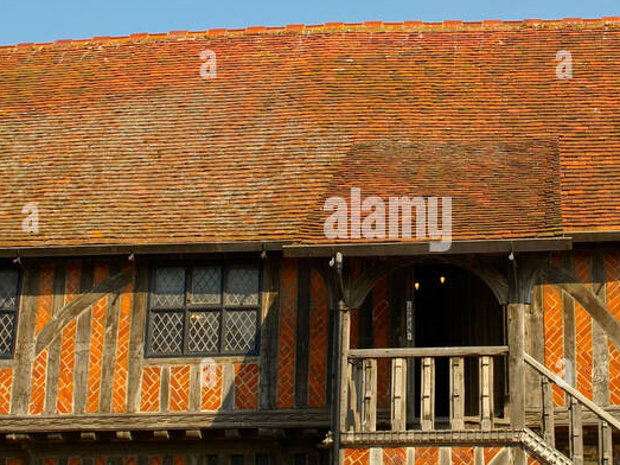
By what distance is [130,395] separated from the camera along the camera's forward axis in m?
14.1

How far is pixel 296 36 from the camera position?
62.9ft

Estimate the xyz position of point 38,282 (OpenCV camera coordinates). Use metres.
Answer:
(-3.77, 0.71, 14.85)

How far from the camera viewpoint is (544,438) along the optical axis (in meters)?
11.6

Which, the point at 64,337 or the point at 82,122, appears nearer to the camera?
the point at 64,337

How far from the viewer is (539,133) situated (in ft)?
50.2

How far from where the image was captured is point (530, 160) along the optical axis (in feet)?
44.2

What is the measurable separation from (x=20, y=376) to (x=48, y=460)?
1210 millimetres

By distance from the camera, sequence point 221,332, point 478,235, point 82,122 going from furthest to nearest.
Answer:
point 82,122
point 221,332
point 478,235

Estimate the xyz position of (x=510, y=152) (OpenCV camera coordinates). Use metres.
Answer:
(2.69, -1.07, 13.89)

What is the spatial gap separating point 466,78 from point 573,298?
5.15m

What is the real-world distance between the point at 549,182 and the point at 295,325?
3849 millimetres

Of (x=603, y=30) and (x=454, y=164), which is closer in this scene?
(x=454, y=164)

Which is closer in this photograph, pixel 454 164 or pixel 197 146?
pixel 454 164

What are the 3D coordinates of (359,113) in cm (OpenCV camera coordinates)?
(80, -187, 1650)

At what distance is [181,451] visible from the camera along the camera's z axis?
14112 millimetres

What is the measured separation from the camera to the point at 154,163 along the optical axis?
16.2 m

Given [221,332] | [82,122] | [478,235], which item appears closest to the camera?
[478,235]

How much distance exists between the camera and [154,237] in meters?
14.3

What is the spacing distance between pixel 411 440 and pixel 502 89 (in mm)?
7255

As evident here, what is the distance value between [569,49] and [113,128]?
7741mm

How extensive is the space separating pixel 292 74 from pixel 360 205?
6.23m

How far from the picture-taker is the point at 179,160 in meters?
16.1
